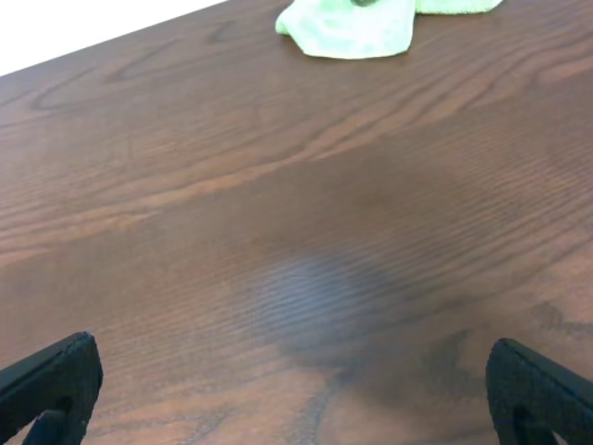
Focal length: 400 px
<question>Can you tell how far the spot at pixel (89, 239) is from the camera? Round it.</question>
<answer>36 cm</answer>
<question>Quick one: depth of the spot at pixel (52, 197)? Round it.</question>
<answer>40 cm</answer>
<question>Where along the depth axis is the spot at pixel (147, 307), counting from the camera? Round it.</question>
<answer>31 cm</answer>
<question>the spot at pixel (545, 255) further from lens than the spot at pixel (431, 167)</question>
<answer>No</answer>
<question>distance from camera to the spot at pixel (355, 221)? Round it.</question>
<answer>32 cm</answer>
